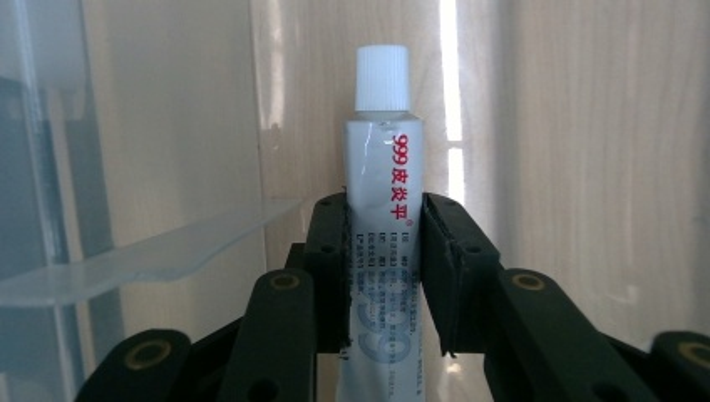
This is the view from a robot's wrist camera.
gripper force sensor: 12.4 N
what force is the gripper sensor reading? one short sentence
the gripper force sensor reads 12.4 N.

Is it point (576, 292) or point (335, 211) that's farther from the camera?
point (576, 292)

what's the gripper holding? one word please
tube

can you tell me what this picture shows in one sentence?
a black two-fingered gripper is holding a white tube with red lettering and a white cap over a light wood-look surface, with some clear plastic off to the left.

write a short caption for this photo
a white capped tube held between black gripper jaws.

